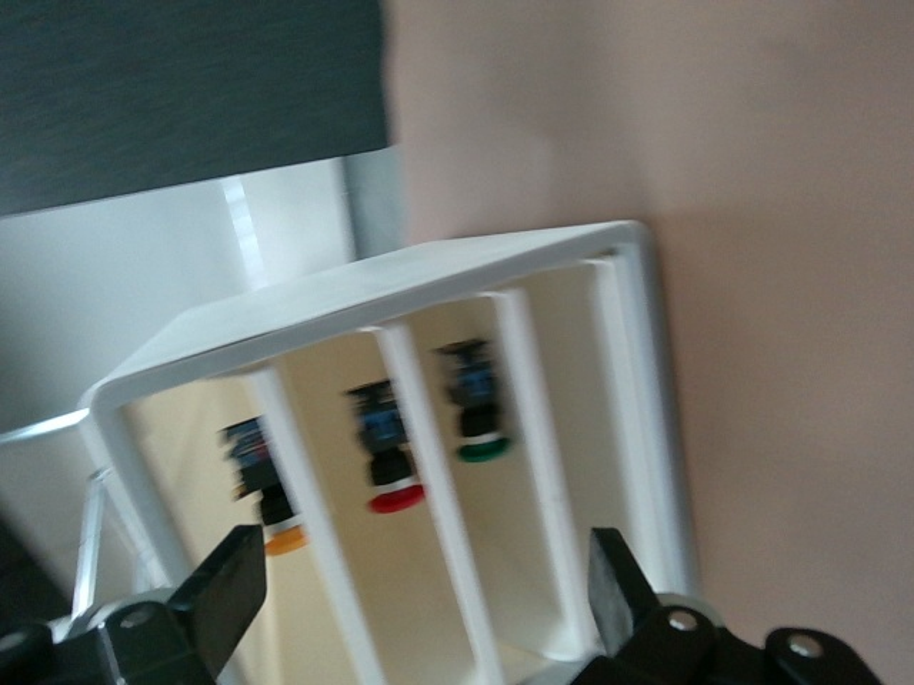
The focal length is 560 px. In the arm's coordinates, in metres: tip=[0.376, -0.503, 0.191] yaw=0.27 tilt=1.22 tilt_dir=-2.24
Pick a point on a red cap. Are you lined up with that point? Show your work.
Red cap: pixel (397, 500)
Where the gripper would land if lowered straight down: (866, 369)
Offset right in the image ~ -0.116 m
Offset up in the image ~ -0.128 m
Image right, in the arm's axes = (cos(yaw), sin(yaw)) = (cos(0.27), sin(0.27)) = (0.964, 0.267)
Image up, in the arm's axes = (-sin(yaw), cos(yaw)) = (-0.267, 0.964)
Move = offset right * image right + offset up * image up = -0.116 * (0.964, 0.267) + (-0.128) * (-0.267, 0.964) = (-0.078, -0.154) m
Goal = tip + move = (0.376, -0.503) + (-0.078, -0.154) = (0.298, -0.657) m
Length of the move = sqrt((-0.078)**2 + (-0.154)**2) = 0.173 m
Lined up (within 0.02 m)? 0.173 >= 0.02, so no
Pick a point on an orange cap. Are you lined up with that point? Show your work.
Orange cap: pixel (287, 541)
Where the gripper would land if lowered straight down: (866, 369)
Offset right in the image ~ -0.113 m
Offset up in the image ~ -0.124 m
Image right, in the arm's axes = (cos(yaw), sin(yaw)) = (cos(0.27), sin(0.27)) = (0.964, 0.267)
Image up, in the arm's axes = (-sin(yaw), cos(yaw)) = (-0.267, 0.964)
Move = offset right * image right + offset up * image up = -0.113 * (0.964, 0.267) + (-0.124) * (-0.267, 0.964) = (-0.076, -0.150) m
Goal = tip + move = (0.376, -0.503) + (-0.076, -0.150) = (0.300, -0.653) m
Length of the move = sqrt((-0.076)**2 + (-0.150)**2) = 0.168 m
Lined up (within 0.02 m)? 0.168 >= 0.02, so no
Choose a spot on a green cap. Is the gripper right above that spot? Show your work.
Green cap: pixel (477, 408)
Where the gripper would land if lowered straight down: (866, 369)
Offset right in the image ~ -0.147 m
Offset up in the image ~ -0.108 m
Image right, in the arm's axes = (cos(yaw), sin(yaw)) = (cos(0.27), sin(0.27)) = (0.964, 0.267)
Image up, in the arm's axes = (-sin(yaw), cos(yaw)) = (-0.267, 0.964)
Move = offset right * image right + offset up * image up = -0.147 * (0.964, 0.267) + (-0.108) * (-0.267, 0.964) = (-0.113, -0.143) m
Goal = tip + move = (0.376, -0.503) + (-0.113, -0.143) = (0.263, -0.646) m
Length of the move = sqrt((-0.113)**2 + (-0.143)**2) = 0.182 m
Lined up (within 0.02 m)? 0.182 >= 0.02, so no
